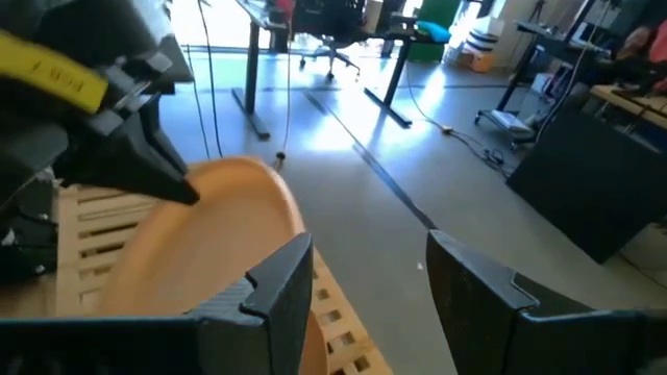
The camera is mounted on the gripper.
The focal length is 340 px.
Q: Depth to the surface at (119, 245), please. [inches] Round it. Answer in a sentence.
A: From the lens, the surface at (119, 245) is about 14 in away.
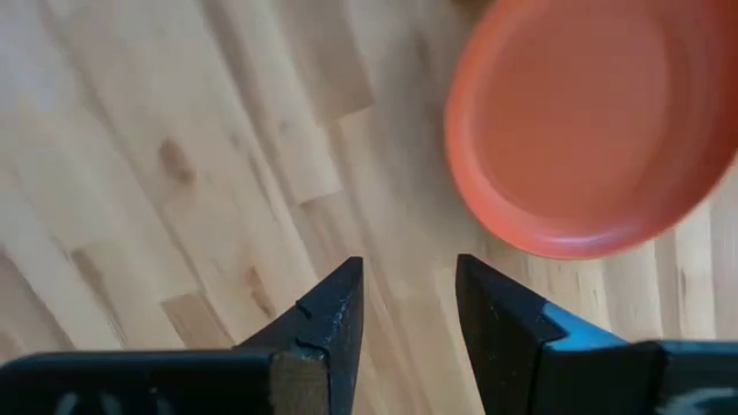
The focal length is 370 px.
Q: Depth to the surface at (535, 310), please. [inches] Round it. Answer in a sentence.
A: From the lens, the surface at (535, 310) is about 3 in away.
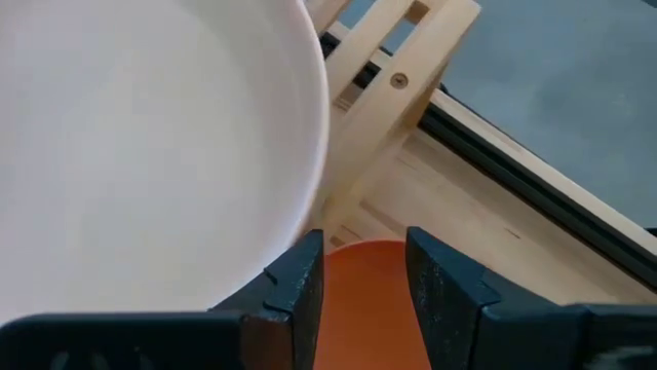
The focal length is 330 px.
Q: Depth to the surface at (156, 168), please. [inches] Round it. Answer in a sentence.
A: From the lens, the surface at (156, 168) is about 5 in away.
